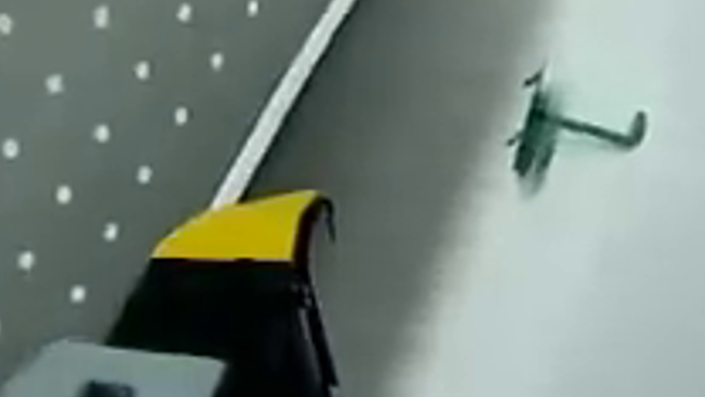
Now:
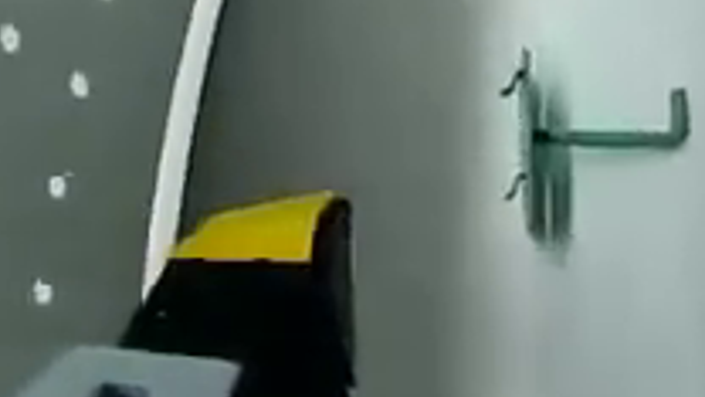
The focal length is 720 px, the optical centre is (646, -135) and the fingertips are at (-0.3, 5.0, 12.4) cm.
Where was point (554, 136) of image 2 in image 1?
[550, 117]
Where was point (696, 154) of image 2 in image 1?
[648, 154]
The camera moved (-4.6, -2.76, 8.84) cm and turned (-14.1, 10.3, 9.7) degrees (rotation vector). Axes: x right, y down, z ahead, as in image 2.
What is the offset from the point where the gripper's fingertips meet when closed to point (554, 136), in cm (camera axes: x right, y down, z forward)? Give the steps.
In image 1: (550, 117)
Lens distortion: large, but it mostly cancels out here
Without the rotation = (550, 117) rotated by (14.1, -10.3, -9.7) degrees = (452, -41)
Shift in y = -41 - 136 = -177 px
Pixels from centre = -41 - (-135) = 94 px
Depth = (focal length * move down - pixels from centre * move ahead) / shift = (720 * (-2.76) - 94 * 8.84) / (-177) = (-1987.2 - 830.96) / (-177) = -2818.16 / (-177) = 15.9 cm
Right of the camera ≈ -2.2 cm
Down from the camera ≈ 6.3 cm
From the fingertips = (right, down, depth) - fingertips = (-2.2, 6.3, 15.9) - (-0.3, 5.0, 12.4) = (-1.9, 1.3, 3.5) cm
Between the fingers? no
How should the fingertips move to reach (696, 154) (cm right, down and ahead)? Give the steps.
In image 1: (648, 154)
Lens distortion: large, but it mostly cancels out here
Without the rotation = (648, 154) rotated by (14.1, -10.3, -9.7) degrees = (553, -28)
Shift in y = -28 - 154 = -182 px
Pixels from centre = -28 - (-135) = 107 px
Depth = (focal length * move down - pixels from centre * move ahead) / shift = (720 * (-2.76) - 107 * 8.84) / (-182) = (-1987.2 - 945.88) / (-182) = -2933.08 / (-182) = 16.1 cm
Right of the camera ≈ 1.2 cm
Down from the camera ≈ 6.9 cm
From the fingertips = (right, down, depth) - fingertips = (1.2, 6.9, 16.1) - (-0.3, 5.0, 12.4) = (1.5, 1.9, 3.7) cm
Between the fingers? no
